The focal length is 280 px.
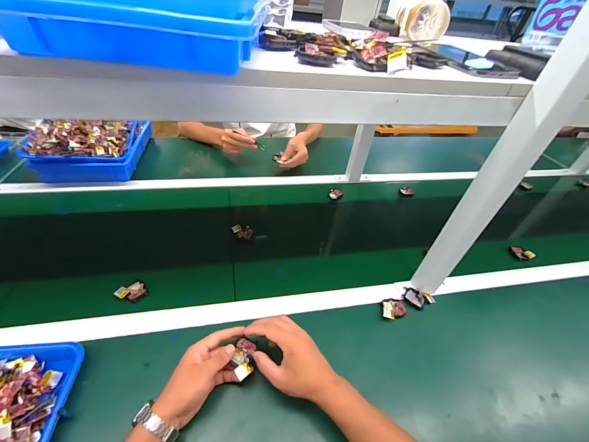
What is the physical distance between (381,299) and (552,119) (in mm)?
385

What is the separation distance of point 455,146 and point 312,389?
85.7 centimetres

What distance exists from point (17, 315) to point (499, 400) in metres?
0.821

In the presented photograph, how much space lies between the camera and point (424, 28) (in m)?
0.482

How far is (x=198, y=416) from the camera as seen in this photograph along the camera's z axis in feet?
1.292

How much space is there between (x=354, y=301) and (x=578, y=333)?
1.421ft

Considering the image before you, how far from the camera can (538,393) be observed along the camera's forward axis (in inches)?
18.31

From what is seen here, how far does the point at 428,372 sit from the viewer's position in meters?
0.479

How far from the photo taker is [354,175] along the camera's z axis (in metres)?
0.873

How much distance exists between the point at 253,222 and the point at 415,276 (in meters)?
0.848

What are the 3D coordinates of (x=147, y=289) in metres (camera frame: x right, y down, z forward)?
(-0.287, 0.134, 0.532)

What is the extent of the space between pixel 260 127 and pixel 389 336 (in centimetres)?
89.0

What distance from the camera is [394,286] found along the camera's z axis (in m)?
0.601

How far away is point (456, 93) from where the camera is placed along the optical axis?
0.341 meters

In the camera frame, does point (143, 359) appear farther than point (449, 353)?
No

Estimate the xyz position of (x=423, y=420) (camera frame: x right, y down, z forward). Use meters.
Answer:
(0.201, 0.311, 0.432)

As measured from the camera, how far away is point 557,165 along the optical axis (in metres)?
1.088

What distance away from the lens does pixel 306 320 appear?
0.539 metres

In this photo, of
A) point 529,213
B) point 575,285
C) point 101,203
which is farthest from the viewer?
point 529,213

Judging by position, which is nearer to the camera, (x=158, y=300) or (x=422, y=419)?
(x=422, y=419)

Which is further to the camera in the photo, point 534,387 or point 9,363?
point 534,387

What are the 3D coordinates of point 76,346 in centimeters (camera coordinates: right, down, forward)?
(-33.9, 19.4, 42.2)

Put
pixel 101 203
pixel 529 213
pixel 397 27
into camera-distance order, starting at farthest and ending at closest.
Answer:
pixel 529 213, pixel 101 203, pixel 397 27
